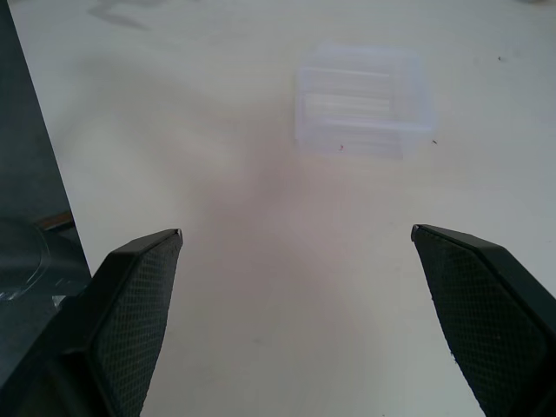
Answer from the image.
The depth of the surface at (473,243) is 7.9 cm.
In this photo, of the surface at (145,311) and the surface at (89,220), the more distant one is the surface at (89,220).
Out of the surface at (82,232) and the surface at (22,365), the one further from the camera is the surface at (82,232).
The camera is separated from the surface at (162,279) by 9.0 cm.
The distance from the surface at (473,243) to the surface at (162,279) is 7.6 cm.
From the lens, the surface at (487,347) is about 6.9 cm away.
